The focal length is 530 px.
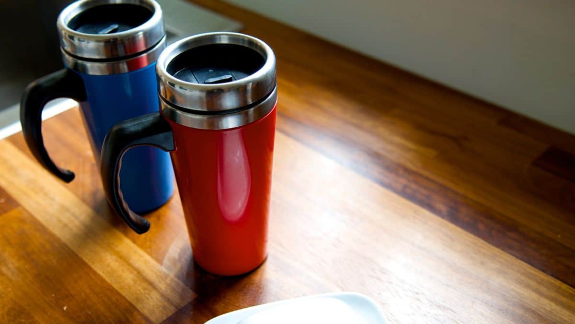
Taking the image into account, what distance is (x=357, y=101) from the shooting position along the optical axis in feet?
2.57

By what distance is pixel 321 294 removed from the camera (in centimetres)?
51

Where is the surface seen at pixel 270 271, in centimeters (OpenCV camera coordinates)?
(-2, 11, 55)

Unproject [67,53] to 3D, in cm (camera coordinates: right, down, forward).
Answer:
(-21, -10, 50)

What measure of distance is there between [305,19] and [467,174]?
1.41 feet

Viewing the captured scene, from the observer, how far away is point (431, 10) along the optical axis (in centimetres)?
78

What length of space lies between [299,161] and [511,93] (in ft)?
1.10

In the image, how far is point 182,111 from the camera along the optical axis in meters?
0.41

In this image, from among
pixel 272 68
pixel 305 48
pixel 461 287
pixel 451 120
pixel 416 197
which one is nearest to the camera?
pixel 272 68

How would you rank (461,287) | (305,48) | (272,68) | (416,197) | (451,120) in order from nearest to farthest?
(272,68) → (461,287) → (416,197) → (451,120) → (305,48)

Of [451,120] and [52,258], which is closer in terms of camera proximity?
[52,258]

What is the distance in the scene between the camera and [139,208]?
603 millimetres

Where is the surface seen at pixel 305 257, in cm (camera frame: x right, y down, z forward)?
(2, 10, 56)

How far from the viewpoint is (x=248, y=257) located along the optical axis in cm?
53

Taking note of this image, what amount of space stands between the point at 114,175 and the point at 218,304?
16cm

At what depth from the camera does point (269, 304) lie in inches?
19.1

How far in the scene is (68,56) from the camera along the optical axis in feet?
1.63

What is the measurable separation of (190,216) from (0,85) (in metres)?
0.57

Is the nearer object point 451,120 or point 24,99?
point 24,99

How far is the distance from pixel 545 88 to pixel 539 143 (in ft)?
0.26

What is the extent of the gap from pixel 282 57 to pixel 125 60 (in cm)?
41

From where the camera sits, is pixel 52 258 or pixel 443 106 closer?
pixel 52 258

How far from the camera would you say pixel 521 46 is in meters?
0.72
